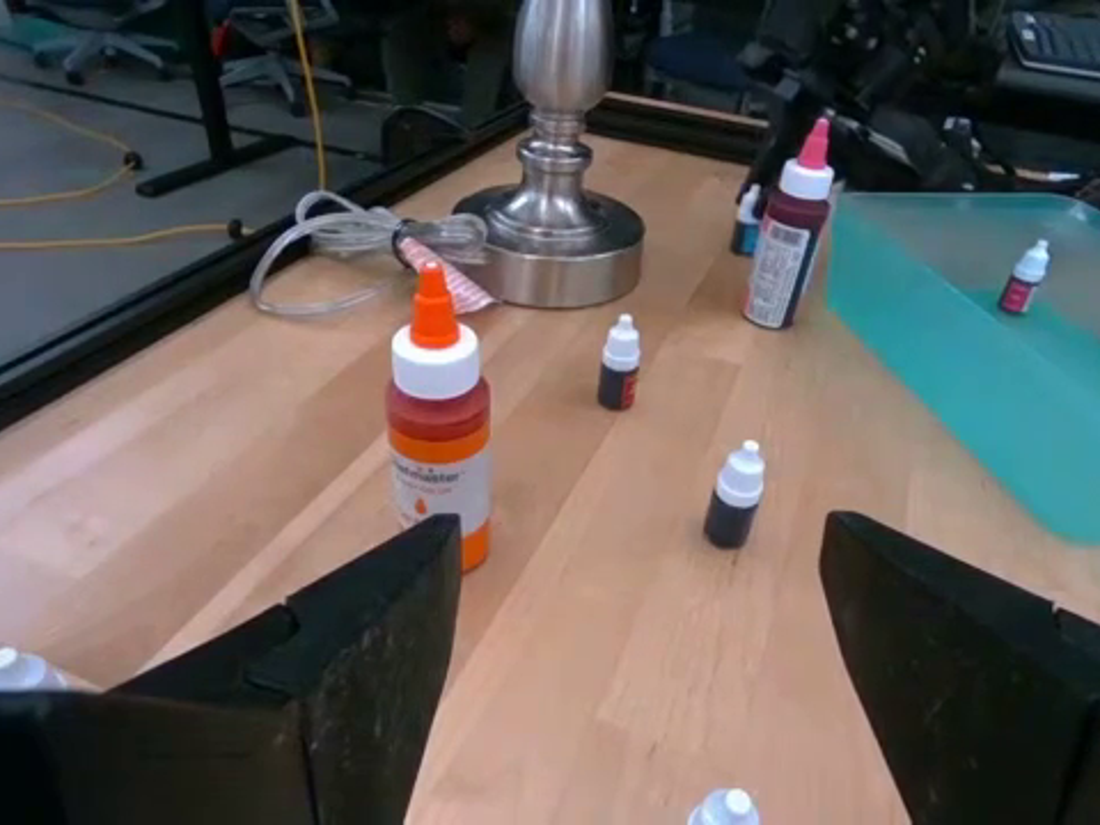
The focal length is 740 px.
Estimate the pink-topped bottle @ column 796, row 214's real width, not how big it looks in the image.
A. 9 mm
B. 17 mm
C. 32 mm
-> C
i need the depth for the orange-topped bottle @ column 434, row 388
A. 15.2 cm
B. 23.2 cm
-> B
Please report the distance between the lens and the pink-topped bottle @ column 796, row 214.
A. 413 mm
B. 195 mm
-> A
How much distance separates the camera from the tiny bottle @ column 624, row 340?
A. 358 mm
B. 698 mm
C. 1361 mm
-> A
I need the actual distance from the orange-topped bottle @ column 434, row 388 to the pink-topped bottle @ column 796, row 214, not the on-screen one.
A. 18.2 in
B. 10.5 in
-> B
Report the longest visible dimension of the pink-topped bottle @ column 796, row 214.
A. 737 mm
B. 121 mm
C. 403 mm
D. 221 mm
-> B
